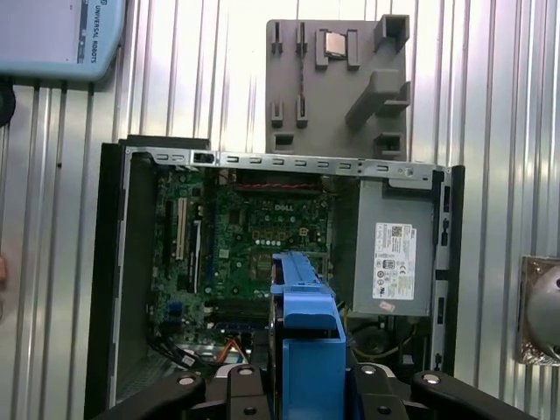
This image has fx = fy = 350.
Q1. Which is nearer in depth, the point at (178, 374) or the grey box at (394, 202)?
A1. the point at (178, 374)

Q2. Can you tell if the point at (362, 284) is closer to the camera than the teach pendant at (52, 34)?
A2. yes

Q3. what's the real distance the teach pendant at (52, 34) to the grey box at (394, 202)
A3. 20 inches

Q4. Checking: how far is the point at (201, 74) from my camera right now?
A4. 20 inches

